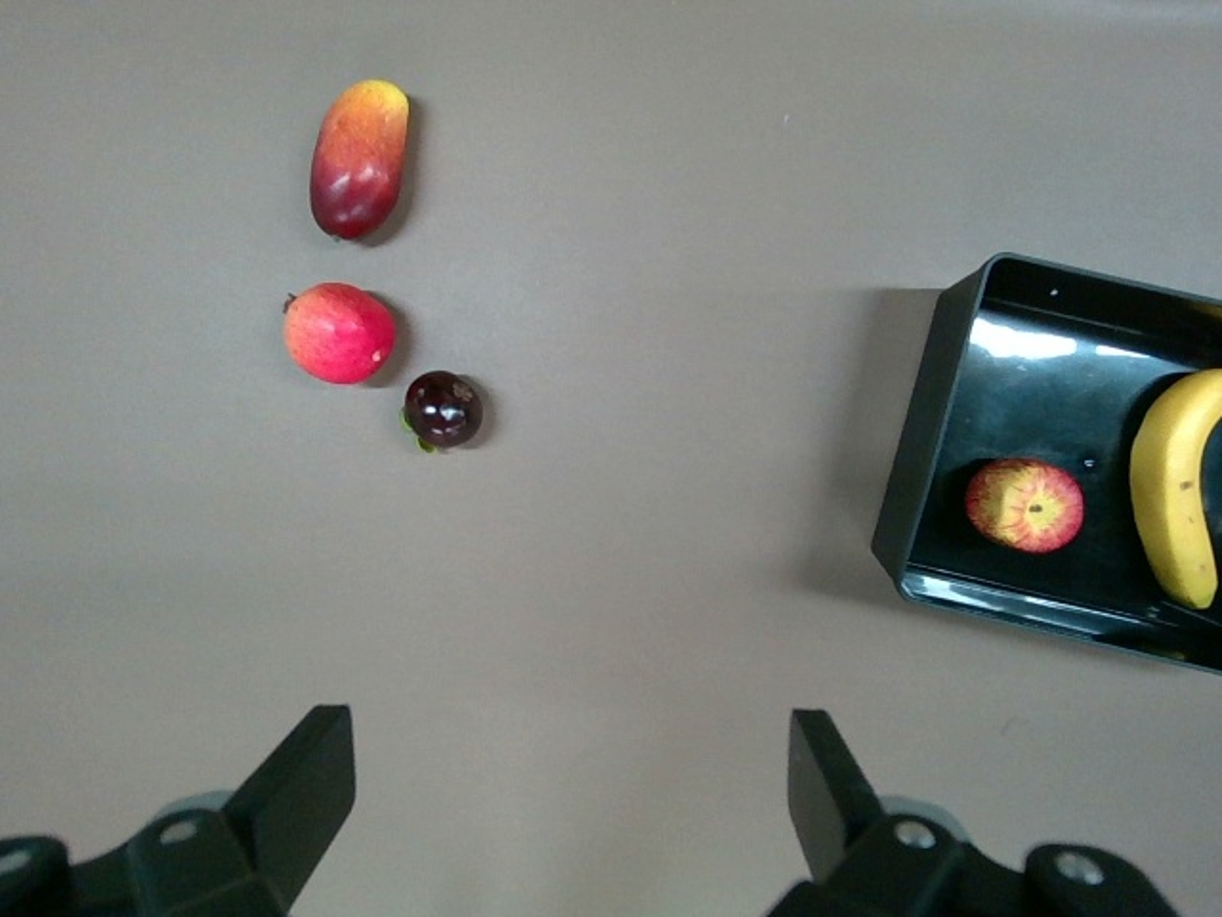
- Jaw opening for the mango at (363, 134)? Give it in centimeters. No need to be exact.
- I'd estimate 6 centimeters.
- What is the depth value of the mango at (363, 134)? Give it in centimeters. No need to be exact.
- Looks like 54 centimeters.
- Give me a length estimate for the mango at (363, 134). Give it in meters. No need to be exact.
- Maybe 0.12 meters.
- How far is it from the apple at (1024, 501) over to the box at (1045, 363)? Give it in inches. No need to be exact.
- About 5 inches apart.
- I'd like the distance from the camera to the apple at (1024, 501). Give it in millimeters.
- Roughly 531 millimeters.
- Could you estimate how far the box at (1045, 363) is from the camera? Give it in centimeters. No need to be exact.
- I'd estimate 58 centimeters.
